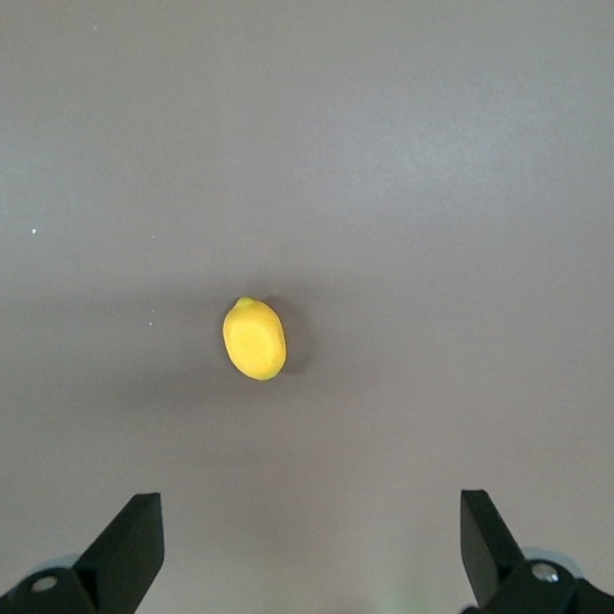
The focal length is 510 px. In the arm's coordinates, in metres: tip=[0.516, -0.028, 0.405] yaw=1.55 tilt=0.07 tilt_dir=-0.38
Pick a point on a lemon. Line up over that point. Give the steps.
Lemon: pixel (253, 330)
Spot straight below the gripper: (341, 301)
Gap right in the image ≈ -0.089 m
Gap up in the image ≈ -0.021 m
Image right, in the arm's axes = (cos(yaw), sin(yaw)) = (cos(1.55), sin(1.55)) = (0.021, 1.000)
Image up, in the arm's axes = (-sin(yaw), cos(yaw)) = (-1.000, 0.021)
Move = gap right × image right + gap up × image up = -0.089 × (0.021, 1.000) + (-0.021) × (-1.000, 0.021) = (0.019, -0.089) m
Goal = tip + move = (0.516, -0.028) + (0.019, -0.089) = (0.535, -0.117) m
Length of the move = √(0.019² + (-0.089)²) = 0.091 m
Already lined up (within 0.02 m)? 0.091 ≥ 0.02, so no
